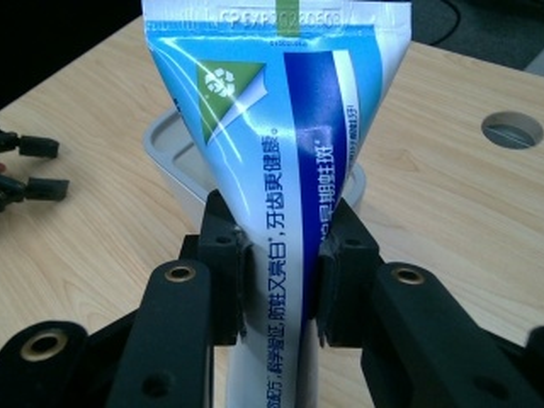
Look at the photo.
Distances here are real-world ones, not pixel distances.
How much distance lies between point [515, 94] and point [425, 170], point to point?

13.5 centimeters

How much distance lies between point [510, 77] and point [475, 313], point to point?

26.3 centimeters

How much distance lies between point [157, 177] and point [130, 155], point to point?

5.2 centimeters

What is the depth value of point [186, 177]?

22.6 centimeters

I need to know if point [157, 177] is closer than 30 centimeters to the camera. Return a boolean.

false

